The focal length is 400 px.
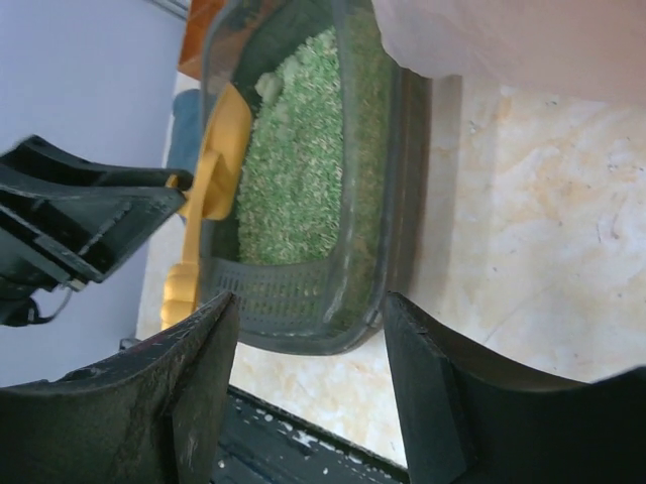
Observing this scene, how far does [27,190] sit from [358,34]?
0.789 ft

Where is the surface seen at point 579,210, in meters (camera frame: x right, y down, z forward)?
(0.160, -0.022, 0.243)

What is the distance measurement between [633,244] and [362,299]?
0.160m

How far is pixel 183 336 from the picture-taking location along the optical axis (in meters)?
0.097

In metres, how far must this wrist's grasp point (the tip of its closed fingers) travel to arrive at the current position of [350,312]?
0.122

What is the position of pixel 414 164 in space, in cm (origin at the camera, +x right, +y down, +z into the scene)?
(6.7, -5.9, 29.0)

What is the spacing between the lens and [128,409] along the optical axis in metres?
0.060

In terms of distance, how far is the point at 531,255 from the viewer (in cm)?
26.0

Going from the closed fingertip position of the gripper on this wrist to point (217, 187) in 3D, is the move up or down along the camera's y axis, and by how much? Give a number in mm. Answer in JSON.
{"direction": "up", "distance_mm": 64}

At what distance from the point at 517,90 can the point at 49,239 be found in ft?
1.108

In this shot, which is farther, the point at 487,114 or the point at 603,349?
the point at 487,114

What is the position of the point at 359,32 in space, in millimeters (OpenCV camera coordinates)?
(26, -151, 278)

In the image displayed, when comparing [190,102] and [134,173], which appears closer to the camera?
[134,173]

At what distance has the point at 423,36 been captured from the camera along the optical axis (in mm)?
184

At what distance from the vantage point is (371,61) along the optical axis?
0.281 metres

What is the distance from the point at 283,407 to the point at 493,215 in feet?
0.937

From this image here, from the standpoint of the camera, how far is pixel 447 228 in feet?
1.009

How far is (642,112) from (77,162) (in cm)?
37.1

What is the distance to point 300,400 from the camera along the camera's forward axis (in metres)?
0.398

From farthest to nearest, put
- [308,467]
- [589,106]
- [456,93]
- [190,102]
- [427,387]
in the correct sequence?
[190,102]
[308,467]
[456,93]
[589,106]
[427,387]

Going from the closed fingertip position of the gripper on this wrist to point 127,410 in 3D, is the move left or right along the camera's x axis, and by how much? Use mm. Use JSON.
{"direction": "left", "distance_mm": 26}

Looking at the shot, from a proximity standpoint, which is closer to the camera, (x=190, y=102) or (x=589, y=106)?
(x=589, y=106)

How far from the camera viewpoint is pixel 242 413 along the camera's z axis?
1.514 feet

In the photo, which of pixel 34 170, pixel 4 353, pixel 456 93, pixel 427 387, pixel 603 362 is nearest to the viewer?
pixel 427 387

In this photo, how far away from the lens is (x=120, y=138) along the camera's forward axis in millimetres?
795

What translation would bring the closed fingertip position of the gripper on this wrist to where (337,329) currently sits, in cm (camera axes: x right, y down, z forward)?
(1.4, 3.7, 12.2)

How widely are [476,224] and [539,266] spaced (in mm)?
54
